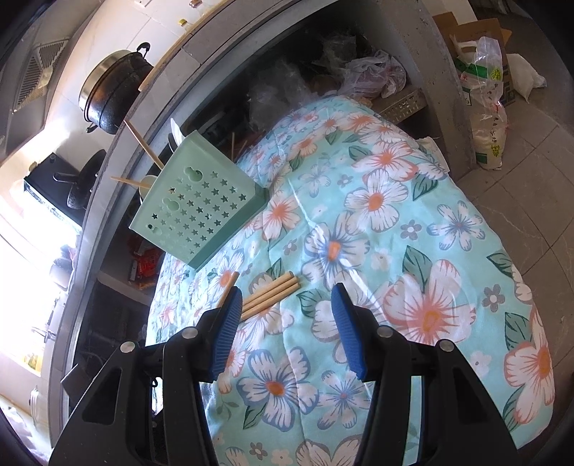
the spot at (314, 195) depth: 24.5 cm.
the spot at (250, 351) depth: 18.2 cm.
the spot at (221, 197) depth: 29.0 cm.
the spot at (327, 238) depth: 20.1 cm.
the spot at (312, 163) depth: 27.9 cm.
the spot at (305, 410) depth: 12.3 cm.
